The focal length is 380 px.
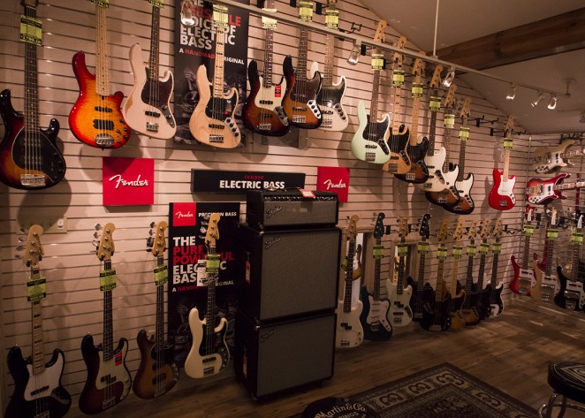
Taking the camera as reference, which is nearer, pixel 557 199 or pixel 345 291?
pixel 345 291

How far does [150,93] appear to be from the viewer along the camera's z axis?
2168 mm

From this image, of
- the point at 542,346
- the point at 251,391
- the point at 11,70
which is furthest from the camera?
the point at 542,346

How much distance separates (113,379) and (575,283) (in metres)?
3.88

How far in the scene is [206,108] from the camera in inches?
94.1

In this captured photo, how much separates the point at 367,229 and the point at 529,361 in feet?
5.77

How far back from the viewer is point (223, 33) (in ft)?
7.79

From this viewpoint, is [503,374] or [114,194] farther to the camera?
[503,374]

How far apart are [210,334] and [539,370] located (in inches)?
105

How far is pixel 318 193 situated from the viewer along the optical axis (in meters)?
2.60

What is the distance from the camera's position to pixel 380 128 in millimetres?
3030

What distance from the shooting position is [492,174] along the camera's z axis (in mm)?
4298

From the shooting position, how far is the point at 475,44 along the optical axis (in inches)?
125

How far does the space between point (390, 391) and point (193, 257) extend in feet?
5.48

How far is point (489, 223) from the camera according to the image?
3.90 meters

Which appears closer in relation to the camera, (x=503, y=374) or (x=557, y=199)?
(x=503, y=374)

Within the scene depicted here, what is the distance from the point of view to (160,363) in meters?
2.37

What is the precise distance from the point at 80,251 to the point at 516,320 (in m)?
4.28

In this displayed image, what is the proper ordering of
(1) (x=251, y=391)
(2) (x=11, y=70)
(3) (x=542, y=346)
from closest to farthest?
1. (2) (x=11, y=70)
2. (1) (x=251, y=391)
3. (3) (x=542, y=346)

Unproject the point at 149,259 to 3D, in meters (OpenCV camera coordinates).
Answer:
(-0.94, 0.33, 2.54)

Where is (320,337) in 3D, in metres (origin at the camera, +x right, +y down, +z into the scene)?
(0.19, 0.89, 2.66)

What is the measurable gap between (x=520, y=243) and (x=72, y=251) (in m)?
4.77

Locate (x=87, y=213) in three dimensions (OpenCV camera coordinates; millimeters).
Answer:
(-1218, 26, 2281)
